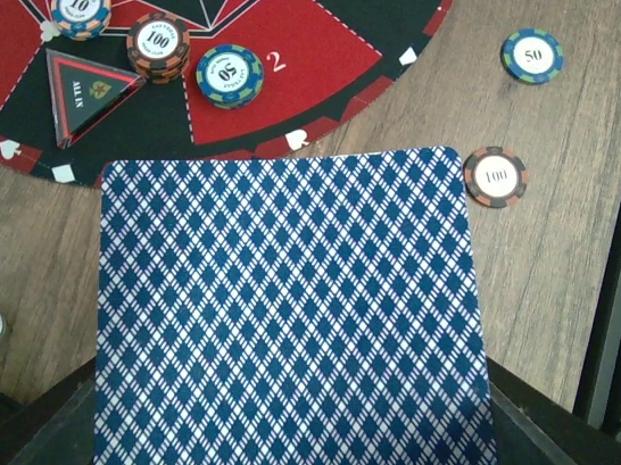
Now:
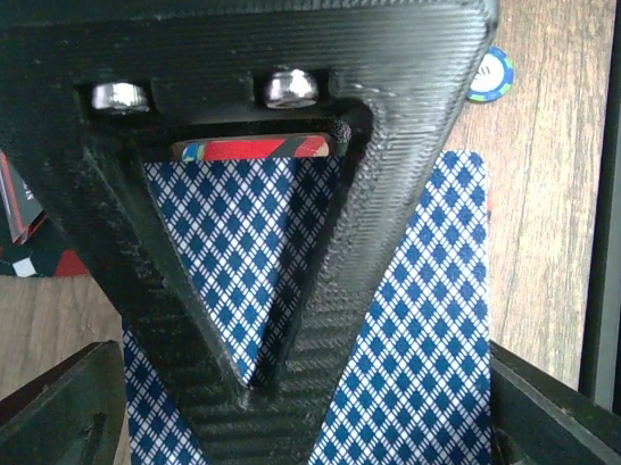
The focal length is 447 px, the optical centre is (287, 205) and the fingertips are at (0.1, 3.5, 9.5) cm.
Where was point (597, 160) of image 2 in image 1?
out of view
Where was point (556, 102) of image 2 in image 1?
[598, 94]
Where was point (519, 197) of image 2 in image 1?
[553, 175]
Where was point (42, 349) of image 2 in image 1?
[71, 255]
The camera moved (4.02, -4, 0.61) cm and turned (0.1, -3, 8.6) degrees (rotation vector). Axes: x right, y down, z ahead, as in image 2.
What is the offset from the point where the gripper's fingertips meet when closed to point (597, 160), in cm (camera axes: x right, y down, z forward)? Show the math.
In image 1: out of view, so can't triangulate
Depth ~ 26.9 cm
Right of the camera ~ 18.9 cm
Down from the camera ~ -2.7 cm
Offset = (right, down, depth) - fingertips = (18.9, -2.7, 26.9) - (0.1, 3.5, 9.5) = (18.8, -6.2, 17.4) cm
Would closing now pinch that exact spot? no
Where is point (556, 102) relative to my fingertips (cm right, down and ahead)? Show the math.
In image 1: (598, 94)
Lens distortion: small
Without the rotation = (598, 94) rotated by (-0.1, 3, -8.6) degrees = (613, 42)
Shift in y = 42 - 102 = -60 px
Pixels from centre = 42 - 205 = -163 px
Depth = (focal length * move down - pixels from centre * move ahead) / shift = (447 * (-4) - (-163) * 0.61) / (-60) = (-1788 - (-99.43)) / (-60) = -1688.57 / (-60) = 28.1 cm
Right of the camera ~ 17.1 cm
Down from the camera ~ -6.5 cm
Offset = (right, down, depth) - fingertips = (17.1, -6.5, 28.1) - (0.1, 3.5, 9.5) = (17.0, -10.0, 18.6) cm
Would closing now pinch that exact spot? no
